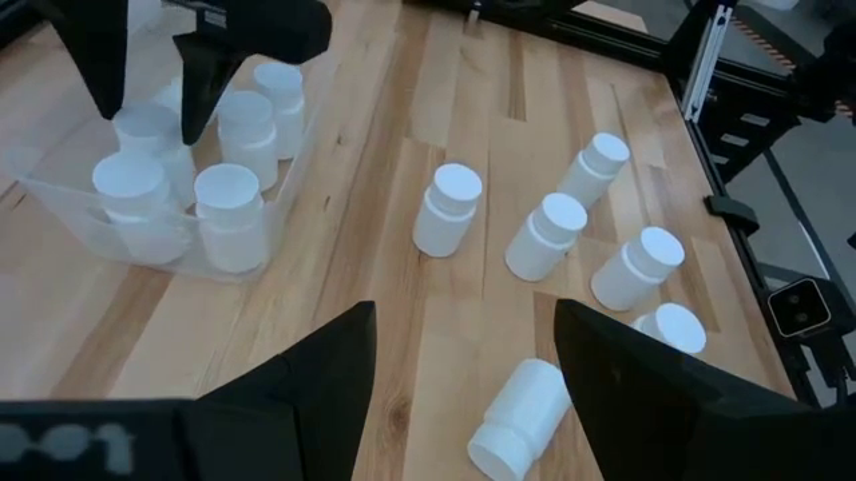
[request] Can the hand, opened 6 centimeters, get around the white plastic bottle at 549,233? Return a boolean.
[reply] True
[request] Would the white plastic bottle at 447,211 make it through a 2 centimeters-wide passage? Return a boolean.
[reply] False
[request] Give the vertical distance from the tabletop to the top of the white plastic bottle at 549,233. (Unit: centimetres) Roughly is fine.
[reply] 7
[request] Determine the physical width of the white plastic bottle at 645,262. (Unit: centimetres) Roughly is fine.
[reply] 4
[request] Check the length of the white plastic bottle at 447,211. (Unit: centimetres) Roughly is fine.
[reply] 8
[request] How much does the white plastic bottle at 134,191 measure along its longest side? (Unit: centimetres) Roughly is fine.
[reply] 8
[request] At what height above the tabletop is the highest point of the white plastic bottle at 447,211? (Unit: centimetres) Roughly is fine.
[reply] 7
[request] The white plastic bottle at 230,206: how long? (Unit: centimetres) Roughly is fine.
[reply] 7
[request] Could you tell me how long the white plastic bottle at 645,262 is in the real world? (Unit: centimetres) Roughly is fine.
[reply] 8
